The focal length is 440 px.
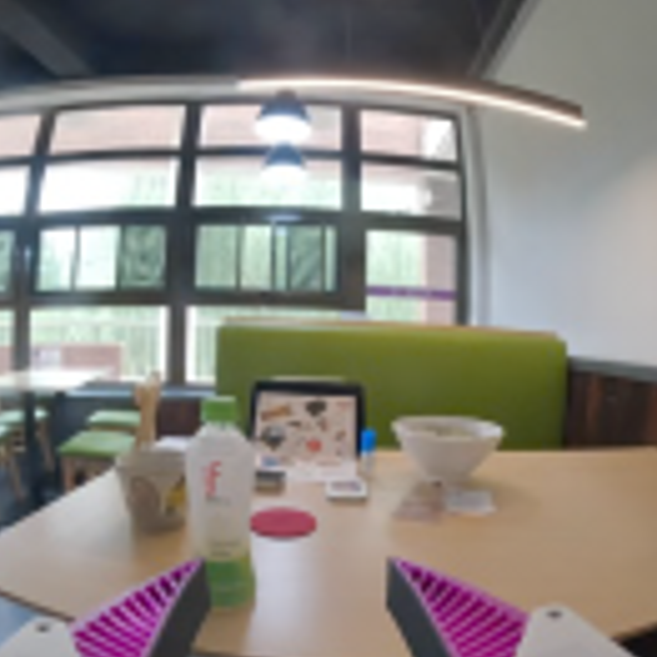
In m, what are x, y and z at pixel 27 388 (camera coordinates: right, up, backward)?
(-1.396, -0.231, -1.683)

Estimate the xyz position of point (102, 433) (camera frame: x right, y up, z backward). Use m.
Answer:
(-1.216, -0.536, -2.096)

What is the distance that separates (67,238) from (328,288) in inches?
86.41

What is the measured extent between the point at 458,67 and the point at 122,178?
2.89 m

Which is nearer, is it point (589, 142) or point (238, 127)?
point (589, 142)

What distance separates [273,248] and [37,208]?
2063mm

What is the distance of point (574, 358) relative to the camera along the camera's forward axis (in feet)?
4.73

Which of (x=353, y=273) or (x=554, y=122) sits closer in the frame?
(x=554, y=122)

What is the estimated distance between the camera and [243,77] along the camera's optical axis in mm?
1229

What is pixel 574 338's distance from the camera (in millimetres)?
1874

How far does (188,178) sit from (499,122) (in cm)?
239.5

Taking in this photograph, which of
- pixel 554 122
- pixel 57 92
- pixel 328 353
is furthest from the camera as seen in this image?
pixel 57 92

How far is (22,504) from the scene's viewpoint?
2001mm

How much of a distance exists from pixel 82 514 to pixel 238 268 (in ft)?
9.84

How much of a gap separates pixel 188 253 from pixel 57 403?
1.53 metres

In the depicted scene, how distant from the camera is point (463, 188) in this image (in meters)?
3.41

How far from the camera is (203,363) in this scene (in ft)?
11.08

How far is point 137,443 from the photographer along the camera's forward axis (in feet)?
6.34

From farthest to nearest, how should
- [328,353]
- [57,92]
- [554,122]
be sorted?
[57,92], [554,122], [328,353]

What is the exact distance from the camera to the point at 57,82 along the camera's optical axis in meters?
2.69

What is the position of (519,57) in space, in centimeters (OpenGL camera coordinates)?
(123.2, 179.7, -219.9)

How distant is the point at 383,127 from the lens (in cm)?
346.1
